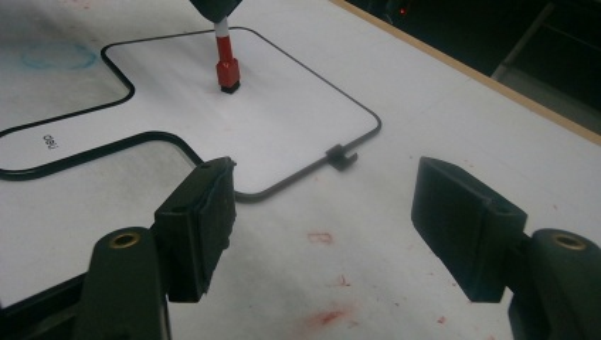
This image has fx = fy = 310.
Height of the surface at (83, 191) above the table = 0.0 cm
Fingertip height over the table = 6.7 cm
